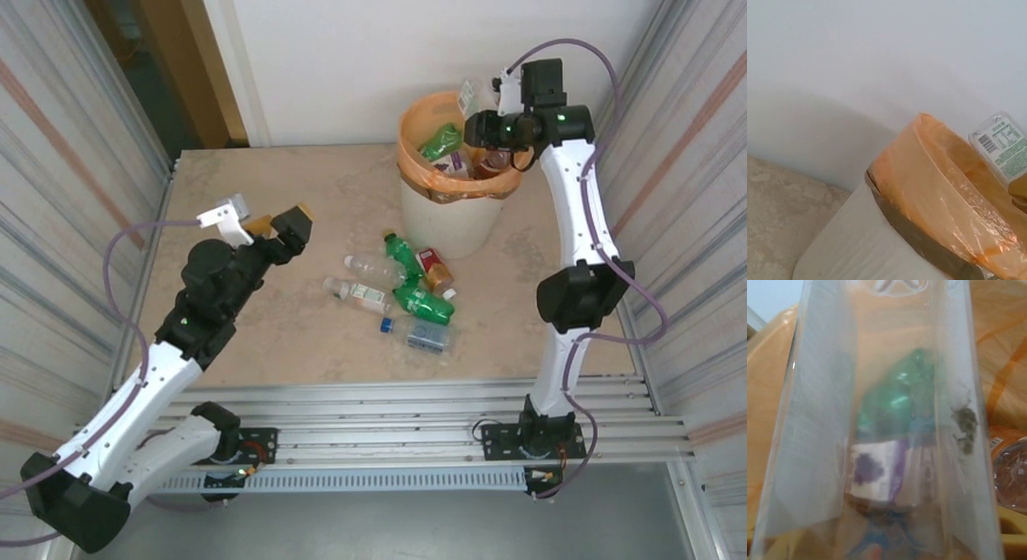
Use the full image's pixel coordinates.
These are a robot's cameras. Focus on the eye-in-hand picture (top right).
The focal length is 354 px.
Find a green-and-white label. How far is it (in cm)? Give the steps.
Pixel: (1004, 142)
Edge pixels: (993, 164), (1026, 138)
Span in the image = √((1026 − 993)² + (164 − 138)²) = 42 px
Actual span ≈ 5.5 cm
Distance = focal length × actual span / span in the image = 354 × 5.5 / 42 = 46.4 cm
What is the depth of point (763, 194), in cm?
63.1
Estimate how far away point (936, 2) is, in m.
0.603
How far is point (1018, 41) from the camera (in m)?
0.701
